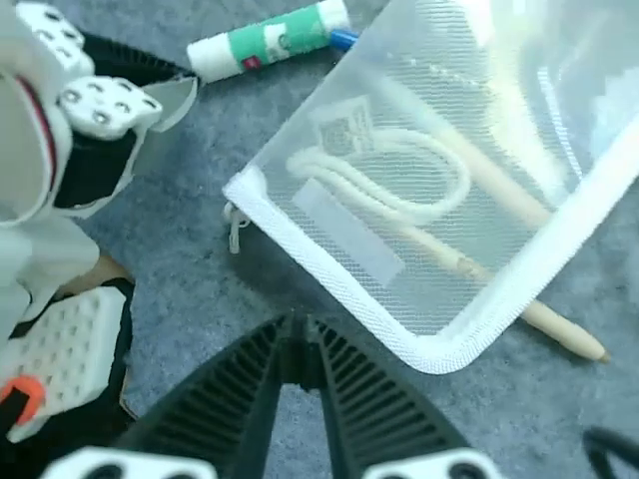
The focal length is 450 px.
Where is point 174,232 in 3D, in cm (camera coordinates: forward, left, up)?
(22.5, 7.8, 0.4)

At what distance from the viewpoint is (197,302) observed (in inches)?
8.73

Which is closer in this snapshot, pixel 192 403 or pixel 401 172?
pixel 192 403

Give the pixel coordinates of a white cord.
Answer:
(385,185)

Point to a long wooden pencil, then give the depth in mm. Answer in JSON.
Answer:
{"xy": [565, 335], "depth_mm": 199}

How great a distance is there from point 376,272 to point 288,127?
83mm

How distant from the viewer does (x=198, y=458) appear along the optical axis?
3.05 inches

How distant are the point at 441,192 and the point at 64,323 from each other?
0.631 feet

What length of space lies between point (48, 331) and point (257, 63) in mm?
166

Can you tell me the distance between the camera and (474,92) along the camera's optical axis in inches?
8.37

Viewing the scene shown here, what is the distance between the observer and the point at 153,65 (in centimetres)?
20.2

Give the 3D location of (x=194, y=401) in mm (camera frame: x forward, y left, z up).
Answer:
(91, 28, -32)

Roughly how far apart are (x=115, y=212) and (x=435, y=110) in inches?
6.54

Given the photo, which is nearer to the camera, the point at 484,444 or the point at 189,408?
the point at 189,408

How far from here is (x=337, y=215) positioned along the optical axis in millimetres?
216

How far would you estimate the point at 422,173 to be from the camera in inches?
8.41

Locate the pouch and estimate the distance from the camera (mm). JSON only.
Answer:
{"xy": [399, 131], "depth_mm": 215}

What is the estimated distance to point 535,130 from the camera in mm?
209

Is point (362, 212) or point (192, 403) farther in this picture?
point (362, 212)

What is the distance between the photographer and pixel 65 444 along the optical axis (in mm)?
224
